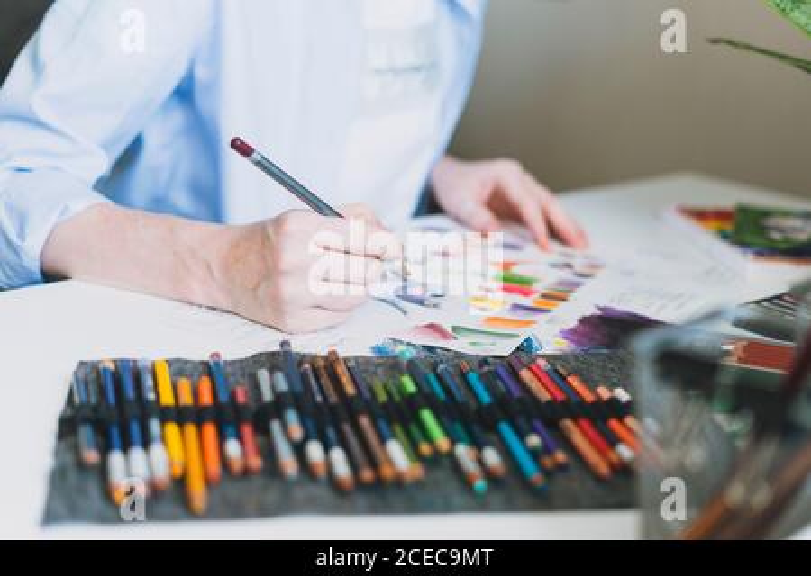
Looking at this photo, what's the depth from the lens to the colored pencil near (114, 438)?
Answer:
4.4 ft
